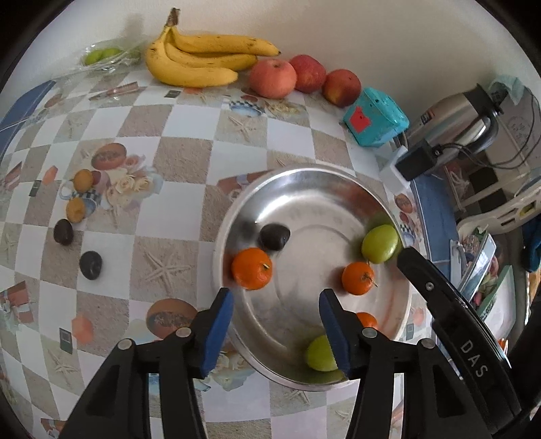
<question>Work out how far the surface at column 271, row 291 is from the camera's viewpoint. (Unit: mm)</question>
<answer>In this image, the depth of the surface at column 271, row 291 is roughly 195 mm.</answer>
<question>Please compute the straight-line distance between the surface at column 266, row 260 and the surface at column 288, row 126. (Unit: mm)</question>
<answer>As the crow flies, the surface at column 266, row 260 to the surface at column 288, row 126 is 202 mm.</answer>
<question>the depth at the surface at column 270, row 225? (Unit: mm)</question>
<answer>The depth of the surface at column 270, row 225 is 203 mm.</answer>
